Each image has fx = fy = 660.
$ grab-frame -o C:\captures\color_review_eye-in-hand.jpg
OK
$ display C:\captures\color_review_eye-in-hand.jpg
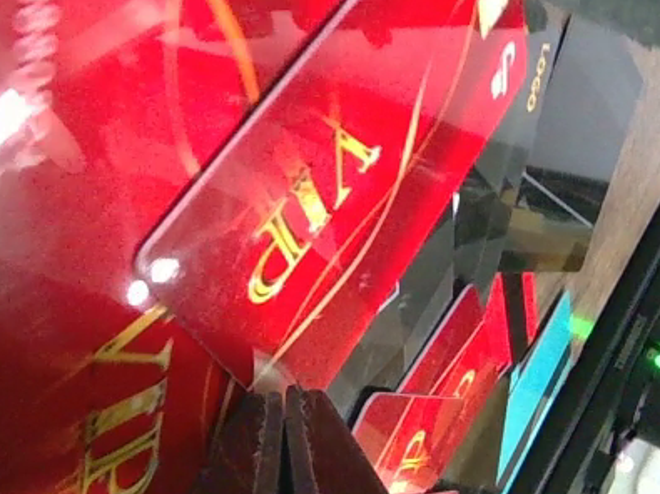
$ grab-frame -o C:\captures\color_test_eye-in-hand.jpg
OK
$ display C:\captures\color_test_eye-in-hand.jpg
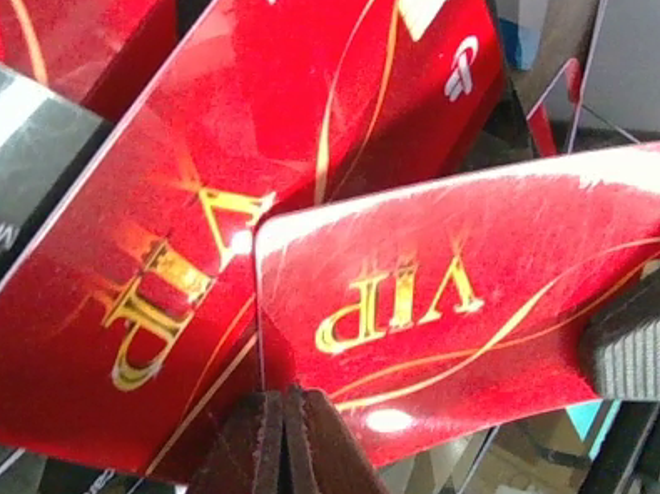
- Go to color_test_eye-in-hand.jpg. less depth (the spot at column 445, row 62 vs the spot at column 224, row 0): The spot at column 224, row 0.
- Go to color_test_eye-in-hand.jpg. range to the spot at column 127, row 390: 3.0 inches.
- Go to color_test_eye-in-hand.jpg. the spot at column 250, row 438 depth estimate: 3.1 inches.
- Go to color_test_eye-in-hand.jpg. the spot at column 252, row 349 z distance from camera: 3.5 inches.
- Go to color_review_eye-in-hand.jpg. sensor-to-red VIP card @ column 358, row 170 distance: 3.6 inches.
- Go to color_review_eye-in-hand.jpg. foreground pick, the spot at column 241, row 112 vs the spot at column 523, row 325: The spot at column 241, row 112.
